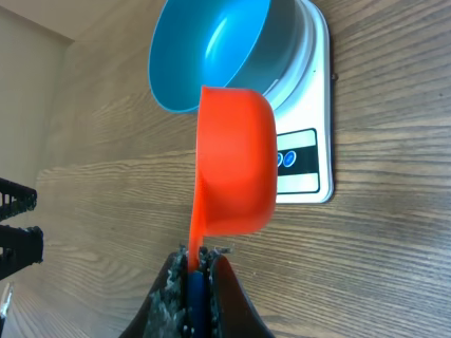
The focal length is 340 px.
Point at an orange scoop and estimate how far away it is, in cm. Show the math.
Location: (235, 193)
Endpoints: (195, 178), (275, 184)
Size in pixels = √((275 - 195)² + (184 - 178)²) = 80 px
True size ≈ 2.3 cm
Depth = focal length · true size / size in pixels = 340 · 2.3 / 80 = 9.8 cm
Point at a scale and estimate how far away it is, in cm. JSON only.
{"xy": [298, 94], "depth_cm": 31.2}
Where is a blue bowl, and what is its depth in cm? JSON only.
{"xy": [223, 41], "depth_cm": 38.4}
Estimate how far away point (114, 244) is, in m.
0.54
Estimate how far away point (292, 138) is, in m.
0.31
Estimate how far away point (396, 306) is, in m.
0.24
